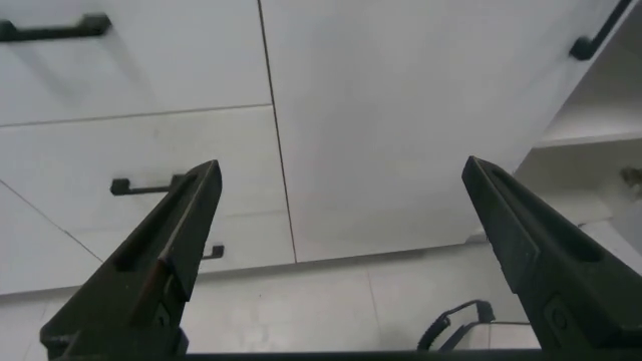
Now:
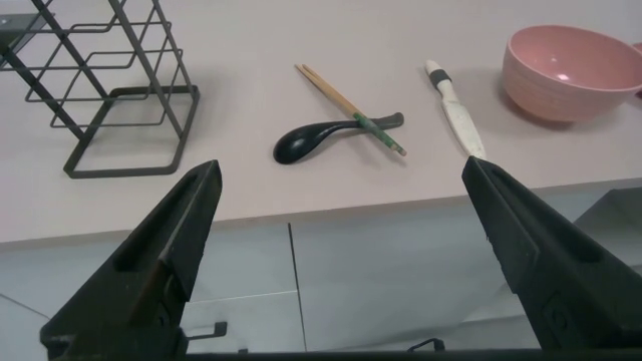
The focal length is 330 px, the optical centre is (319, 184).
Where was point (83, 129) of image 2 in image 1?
out of view
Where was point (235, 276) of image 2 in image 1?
[175, 33]
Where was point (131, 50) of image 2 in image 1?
out of view
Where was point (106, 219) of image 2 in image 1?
out of view
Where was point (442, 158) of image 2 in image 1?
out of view
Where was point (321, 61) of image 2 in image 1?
out of view
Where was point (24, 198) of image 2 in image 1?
out of view
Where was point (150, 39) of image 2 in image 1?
out of view
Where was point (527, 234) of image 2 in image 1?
on the gripper
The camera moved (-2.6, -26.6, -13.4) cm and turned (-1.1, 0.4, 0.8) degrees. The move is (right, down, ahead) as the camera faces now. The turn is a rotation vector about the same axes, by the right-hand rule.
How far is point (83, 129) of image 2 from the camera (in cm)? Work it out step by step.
Same point in image 1: out of view, so can't triangulate
Depth by eye ≈ 38.2 cm
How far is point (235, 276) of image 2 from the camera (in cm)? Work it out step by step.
Same point in image 1: (175, 33)
Lens distortion: small
Corrected for the turn = (175, 33) rotated by (1.1, -0.4, -0.8) degrees = (169, 27)
Disparity in y = 27 − 276 = -249 px
Pixels from centre = 27 − 184 = -157 px
Depth = (focal length × move down − pixels from centre × move ahead) ÷ disparity = (330 × (-26.6) − (-157) × (-13.4)) ÷ (-249) = (-8778 − 2103.8) ÷ (-249) = -10881.8 ÷ (-249) = 43.7 cm
